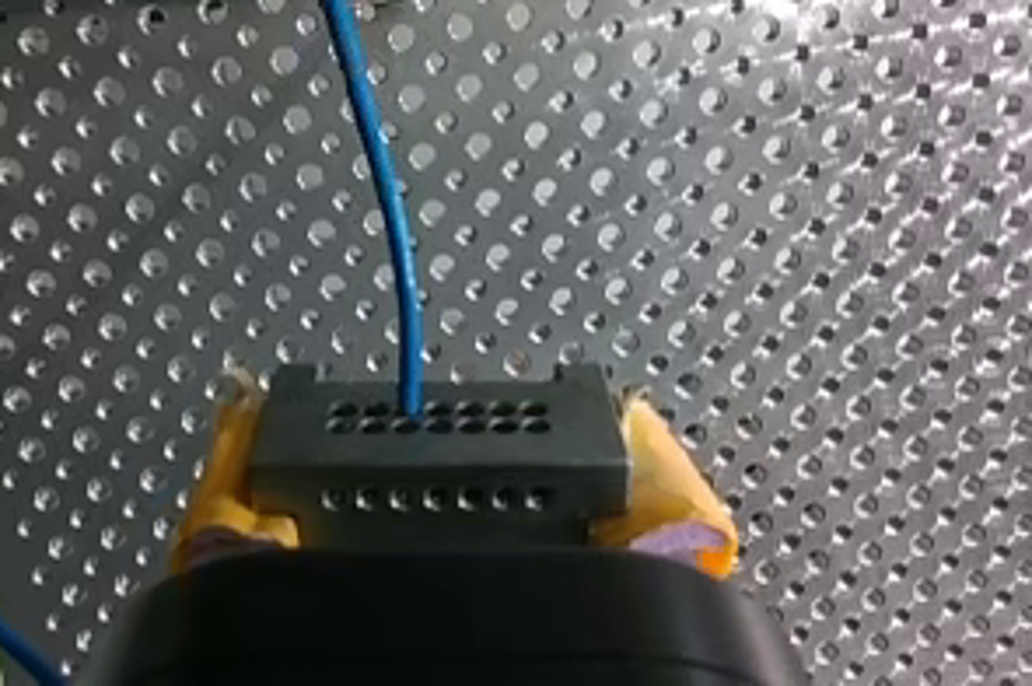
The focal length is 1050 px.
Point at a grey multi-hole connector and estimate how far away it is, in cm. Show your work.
Location: (484, 474)
Endpoints: (253, 459), (624, 455)
Apparent size = sqrt((624 - 253)**2 + (459 - 455)**2) = 371 px
Actual size ~ 4.1 cm
Distance = focal length * actual size / apparent size = 1050 * 4.1 / 371 = 11.6 cm
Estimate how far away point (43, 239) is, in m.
0.366
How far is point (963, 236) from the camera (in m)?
0.375
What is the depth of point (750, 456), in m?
0.393
